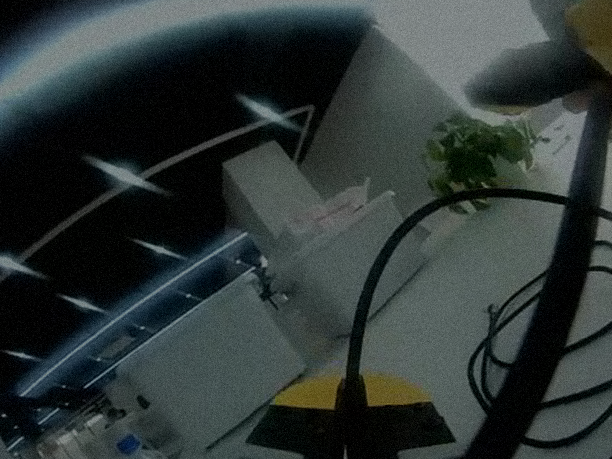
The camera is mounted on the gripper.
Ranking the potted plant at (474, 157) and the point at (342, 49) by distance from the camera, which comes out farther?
point at (342, 49)
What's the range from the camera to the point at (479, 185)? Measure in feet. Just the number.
2.6
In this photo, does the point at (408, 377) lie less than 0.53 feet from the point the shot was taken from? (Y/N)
N
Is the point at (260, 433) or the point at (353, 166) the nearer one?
point at (260, 433)
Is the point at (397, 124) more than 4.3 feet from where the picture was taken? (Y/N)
Y
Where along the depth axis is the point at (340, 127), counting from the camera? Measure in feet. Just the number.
11.4
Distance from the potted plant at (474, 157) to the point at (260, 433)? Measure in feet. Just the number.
3.0
